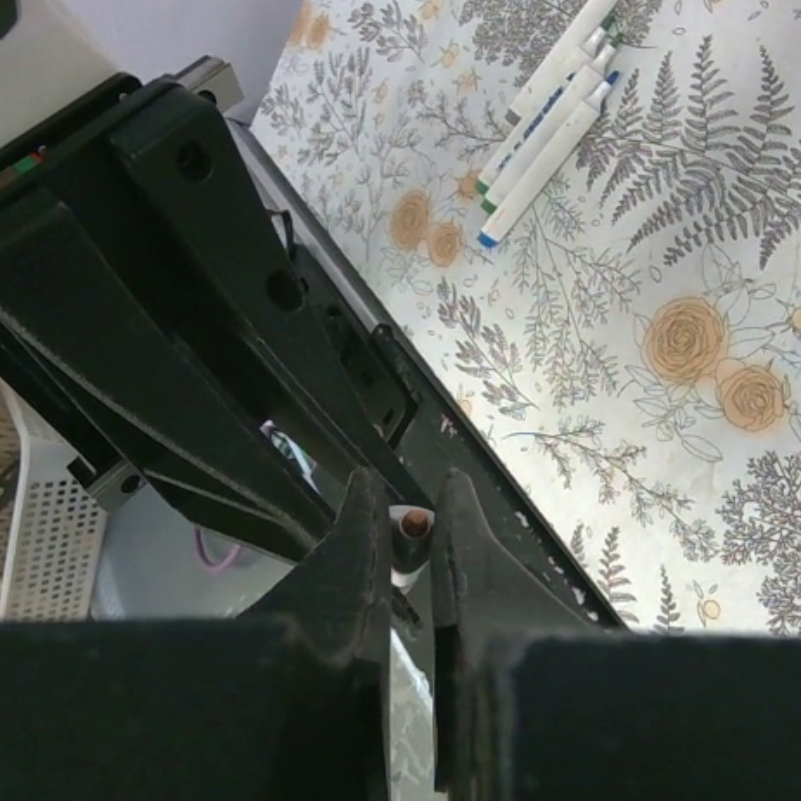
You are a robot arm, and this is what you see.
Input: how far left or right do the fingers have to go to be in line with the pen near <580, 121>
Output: right 0.080 meters
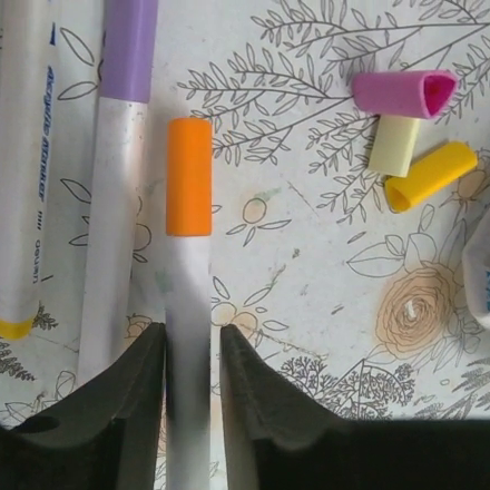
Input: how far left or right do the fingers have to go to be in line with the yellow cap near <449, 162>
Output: right 0.087 meters
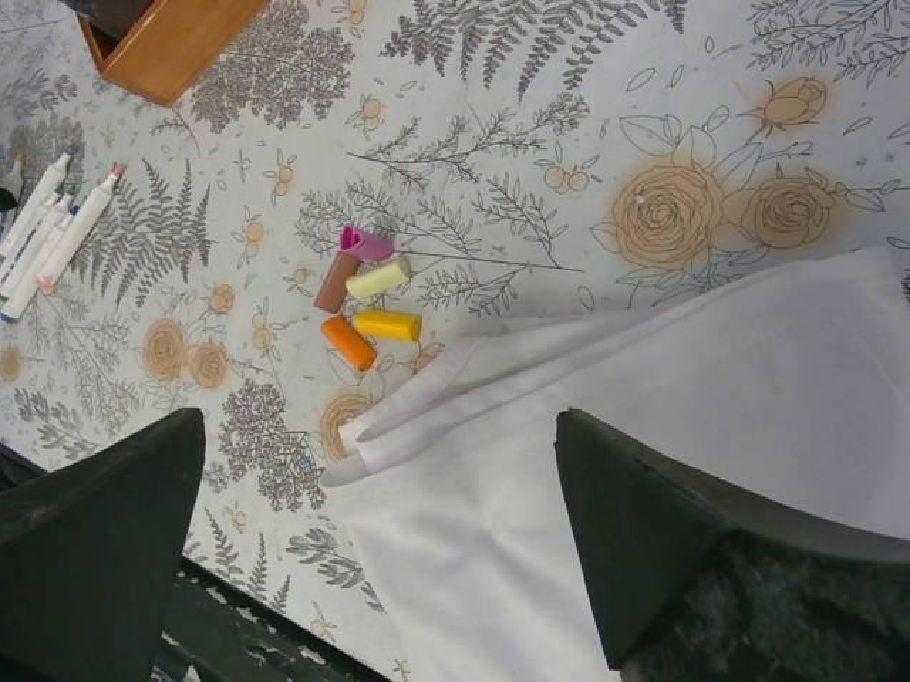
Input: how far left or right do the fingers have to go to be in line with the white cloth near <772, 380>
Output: right 0.124 meters
